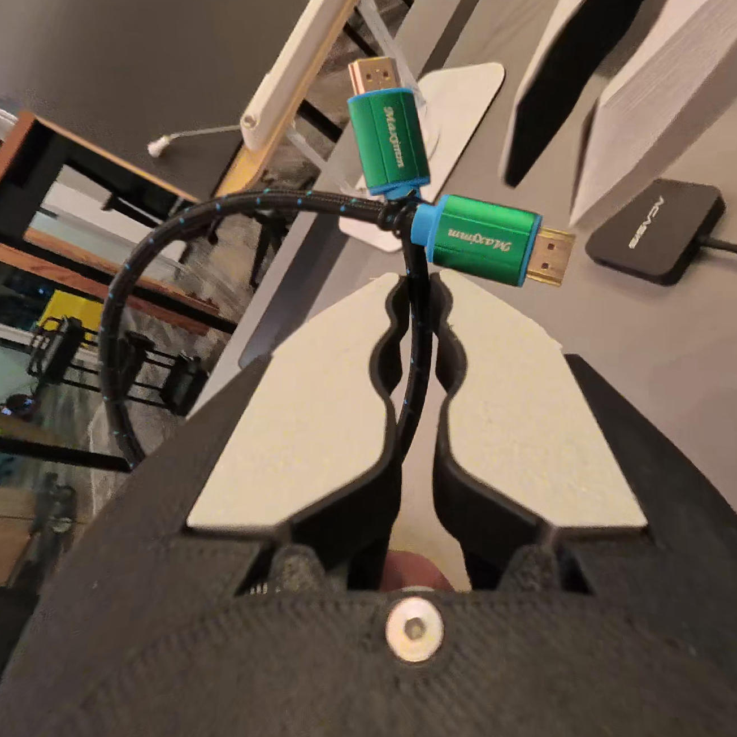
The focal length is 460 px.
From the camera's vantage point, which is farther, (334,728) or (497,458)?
(497,458)

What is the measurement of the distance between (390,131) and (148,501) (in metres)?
0.103

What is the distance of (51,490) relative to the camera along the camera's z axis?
3829mm

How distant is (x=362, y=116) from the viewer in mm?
119

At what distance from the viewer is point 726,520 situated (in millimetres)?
61

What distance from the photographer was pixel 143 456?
0.179 meters

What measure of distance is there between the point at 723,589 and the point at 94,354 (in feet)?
15.057

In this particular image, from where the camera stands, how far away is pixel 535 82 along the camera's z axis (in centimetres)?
11.0

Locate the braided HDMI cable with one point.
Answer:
[420,358]

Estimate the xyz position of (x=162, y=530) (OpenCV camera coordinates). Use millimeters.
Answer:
(-27, 21, 69)

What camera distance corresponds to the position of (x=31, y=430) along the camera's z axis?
3865 millimetres

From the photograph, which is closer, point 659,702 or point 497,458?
point 659,702

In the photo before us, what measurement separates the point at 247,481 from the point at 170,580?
0.015 meters

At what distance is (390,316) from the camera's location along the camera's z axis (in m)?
0.105

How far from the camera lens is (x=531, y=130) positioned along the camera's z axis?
0.383 ft

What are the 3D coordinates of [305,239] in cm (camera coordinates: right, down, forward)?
(-8.3, -18.8, 63.9)

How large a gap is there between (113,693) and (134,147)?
1.442ft
